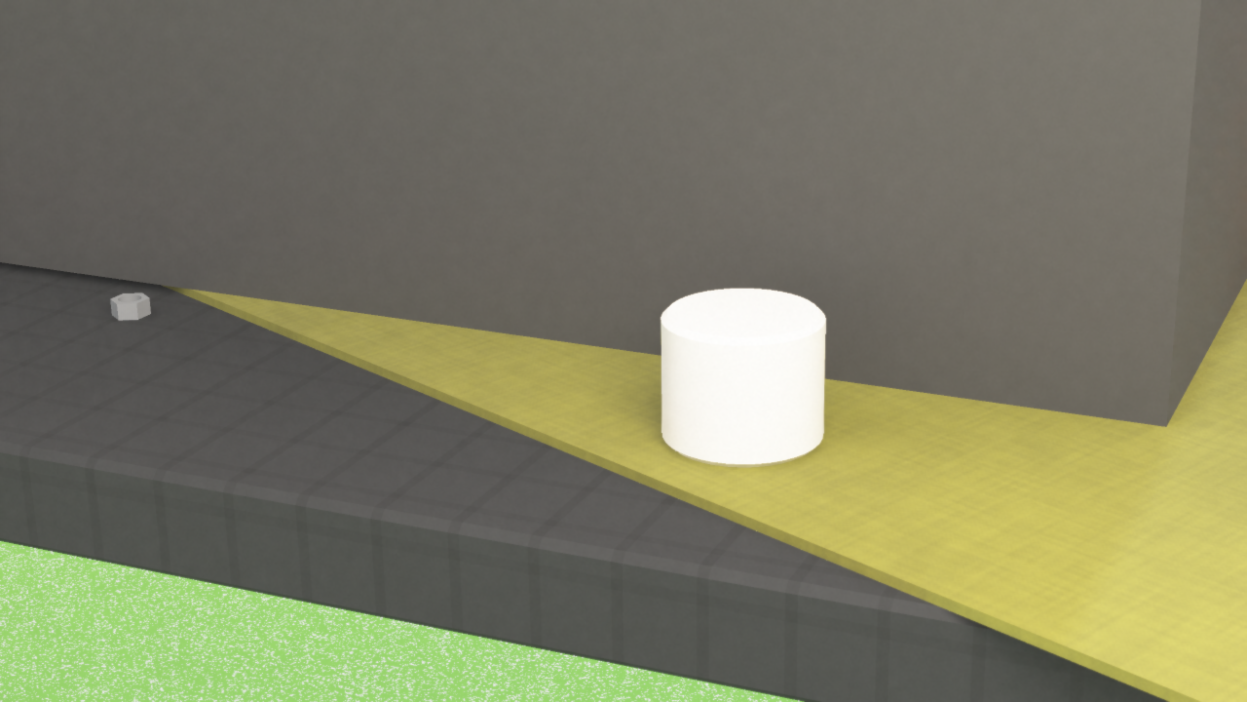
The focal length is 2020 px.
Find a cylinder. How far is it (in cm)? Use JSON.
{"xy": [742, 376], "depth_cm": 45.3}
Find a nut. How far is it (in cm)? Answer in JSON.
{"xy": [131, 306], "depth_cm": 57.3}
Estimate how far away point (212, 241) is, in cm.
58.4
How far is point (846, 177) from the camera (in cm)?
49.5
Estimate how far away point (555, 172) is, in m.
0.53
